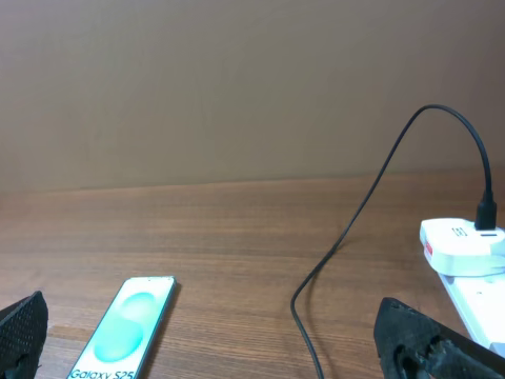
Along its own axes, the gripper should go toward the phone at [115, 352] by 3.6 inches left and 8.0 inches down.
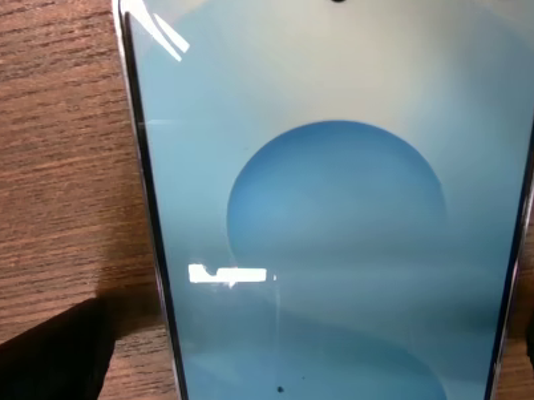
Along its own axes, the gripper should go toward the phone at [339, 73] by 0.1 inches right and 2.1 inches up.
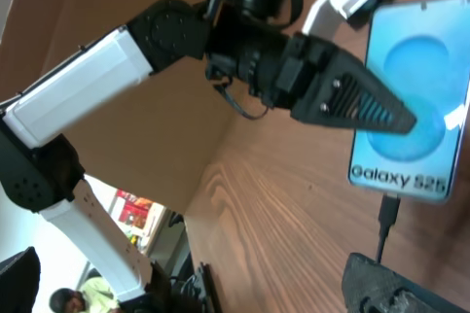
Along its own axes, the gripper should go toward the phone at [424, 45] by 6.6 inches right and 1.9 inches up.
